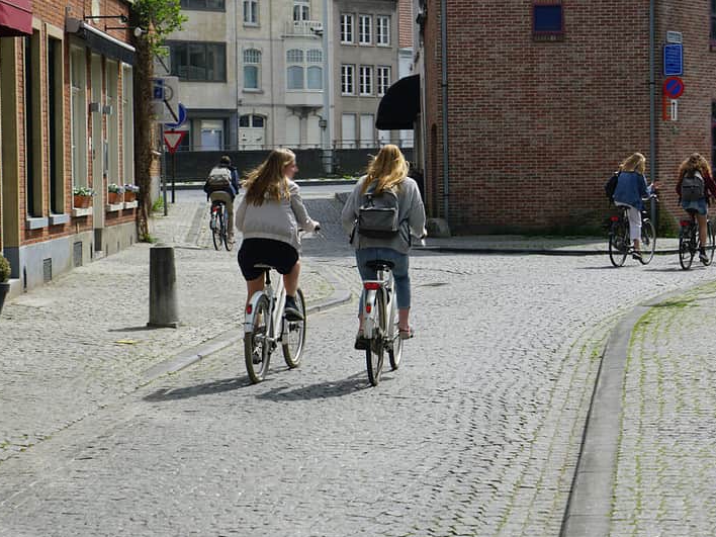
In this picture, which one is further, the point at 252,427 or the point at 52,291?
the point at 52,291

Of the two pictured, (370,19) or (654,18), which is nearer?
(654,18)

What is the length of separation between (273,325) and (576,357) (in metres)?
2.65

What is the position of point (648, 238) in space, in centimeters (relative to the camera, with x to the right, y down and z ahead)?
(455, -47, 2338)

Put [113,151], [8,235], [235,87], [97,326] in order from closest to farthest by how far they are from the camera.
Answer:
[97,326]
[8,235]
[113,151]
[235,87]

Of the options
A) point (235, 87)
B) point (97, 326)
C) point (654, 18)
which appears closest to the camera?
point (97, 326)

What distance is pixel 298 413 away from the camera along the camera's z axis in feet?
30.6

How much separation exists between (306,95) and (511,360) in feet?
218

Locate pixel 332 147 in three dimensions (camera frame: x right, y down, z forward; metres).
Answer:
(-1.31, -6.16, 75.92)

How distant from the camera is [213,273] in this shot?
2106 centimetres

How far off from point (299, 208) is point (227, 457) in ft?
11.3

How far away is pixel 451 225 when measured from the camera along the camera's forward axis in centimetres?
3063

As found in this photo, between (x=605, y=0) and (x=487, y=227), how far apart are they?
5174 millimetres

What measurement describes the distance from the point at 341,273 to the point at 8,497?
15.0 metres

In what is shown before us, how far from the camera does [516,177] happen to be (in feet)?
99.7

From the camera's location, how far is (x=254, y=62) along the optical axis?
75709 millimetres

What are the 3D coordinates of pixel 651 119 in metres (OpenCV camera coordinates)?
(5.99, -3.03, 30.47)

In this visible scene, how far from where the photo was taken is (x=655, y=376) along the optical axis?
10407 millimetres

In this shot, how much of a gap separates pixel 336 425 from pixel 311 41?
69.7m

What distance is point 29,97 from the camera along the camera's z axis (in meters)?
19.3

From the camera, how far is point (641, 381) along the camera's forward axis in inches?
401

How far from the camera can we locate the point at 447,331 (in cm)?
1389

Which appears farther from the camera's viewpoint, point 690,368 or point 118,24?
point 118,24
